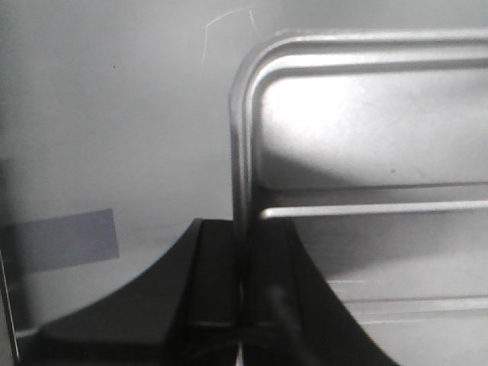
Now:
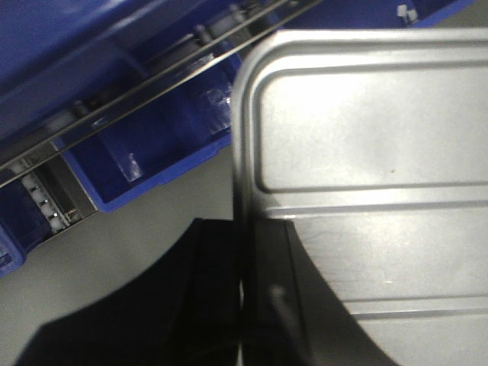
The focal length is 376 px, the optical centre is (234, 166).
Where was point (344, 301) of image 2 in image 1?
[344, 301]
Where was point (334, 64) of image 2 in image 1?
[333, 64]
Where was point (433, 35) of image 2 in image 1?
[432, 34]
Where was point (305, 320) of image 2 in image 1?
on the gripper
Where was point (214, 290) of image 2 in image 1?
[213, 288]
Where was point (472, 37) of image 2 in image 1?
[471, 37]
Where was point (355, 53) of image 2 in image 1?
[354, 53]
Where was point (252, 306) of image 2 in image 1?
on the gripper
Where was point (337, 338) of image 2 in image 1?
on the gripper
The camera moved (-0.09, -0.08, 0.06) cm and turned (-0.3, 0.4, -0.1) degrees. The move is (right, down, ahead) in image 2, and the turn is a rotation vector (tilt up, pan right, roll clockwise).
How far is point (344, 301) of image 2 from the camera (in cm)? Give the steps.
Same point in image 1: (344, 301)
Lens distortion: small
With the camera's turn undone = (344, 301) rotated by (0.3, -0.4, 0.1) degrees = (341, 299)
Disparity in x = 341 - 344 = -3 px, too small to triangulate
Depth by eye ≈ 13.1 cm
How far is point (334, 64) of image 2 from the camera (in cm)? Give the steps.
Same point in image 1: (333, 64)
Lens distortion: small
With the camera's turn undone = (333, 64) rotated by (0.3, -0.4, 0.1) degrees = (331, 62)
Disparity in x = 331 - 334 = -3 px, too small to triangulate
Depth by eye ≈ 11.1 cm
